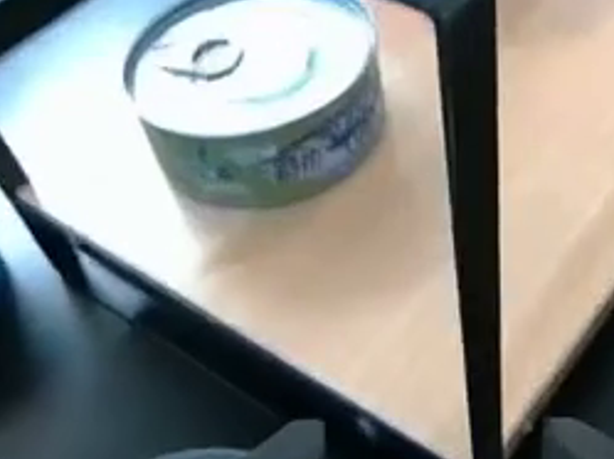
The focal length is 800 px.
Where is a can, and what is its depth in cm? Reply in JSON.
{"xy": [252, 75], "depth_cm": 26.3}
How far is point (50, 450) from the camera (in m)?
0.28
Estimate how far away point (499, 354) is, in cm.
16.0
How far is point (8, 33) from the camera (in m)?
0.44
